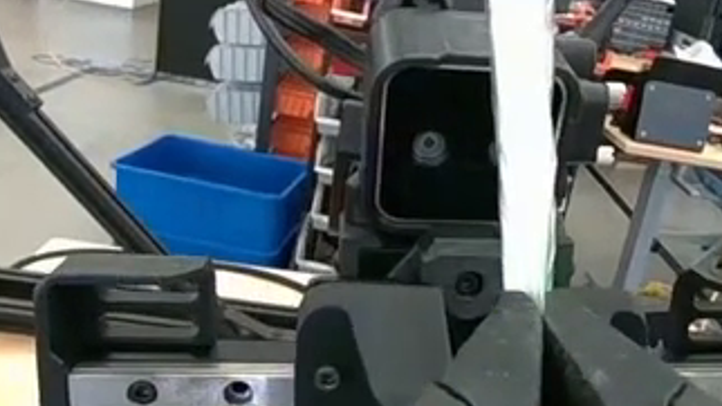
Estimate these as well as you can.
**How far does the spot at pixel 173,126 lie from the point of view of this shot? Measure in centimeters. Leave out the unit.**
378.9

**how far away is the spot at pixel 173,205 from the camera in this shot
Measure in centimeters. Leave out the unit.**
219.6

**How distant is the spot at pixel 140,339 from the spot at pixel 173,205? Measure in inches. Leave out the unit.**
81.6

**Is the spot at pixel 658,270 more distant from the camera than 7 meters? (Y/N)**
N

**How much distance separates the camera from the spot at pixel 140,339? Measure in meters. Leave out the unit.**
0.179

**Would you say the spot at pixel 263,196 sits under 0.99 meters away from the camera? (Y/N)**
N

